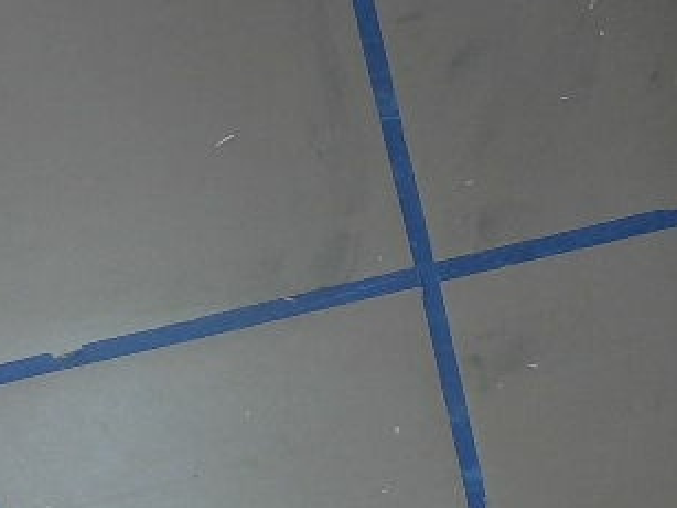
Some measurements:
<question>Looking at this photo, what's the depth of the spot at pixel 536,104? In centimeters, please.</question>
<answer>around 48.0cm</answer>
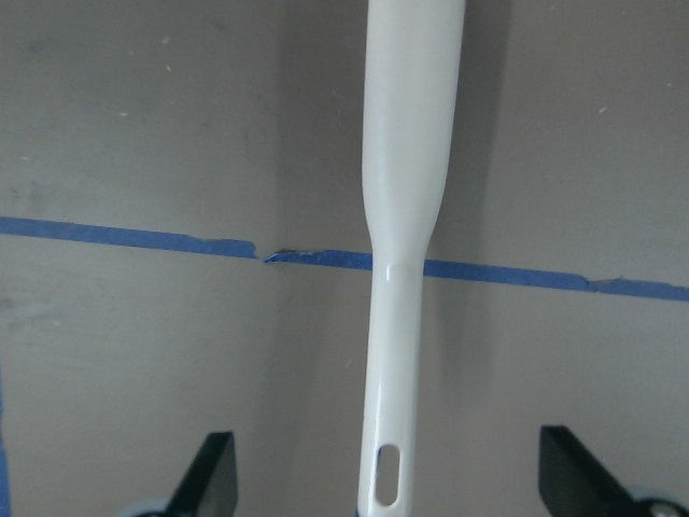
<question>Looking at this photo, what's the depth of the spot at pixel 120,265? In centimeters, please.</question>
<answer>around 28.1cm</answer>
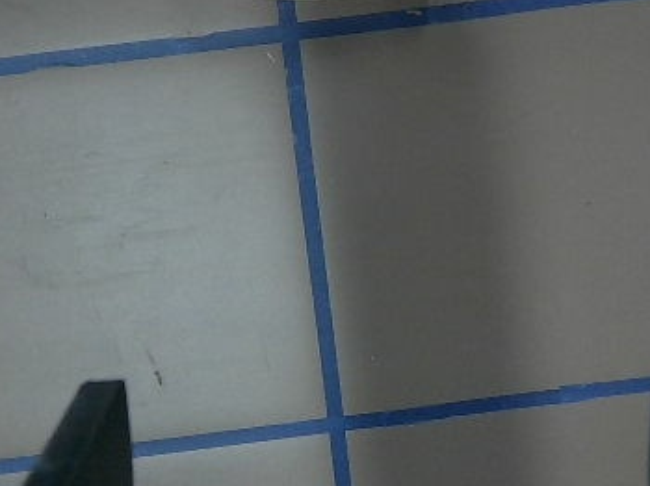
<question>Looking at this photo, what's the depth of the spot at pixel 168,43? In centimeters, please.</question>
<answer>around 46.5cm</answer>
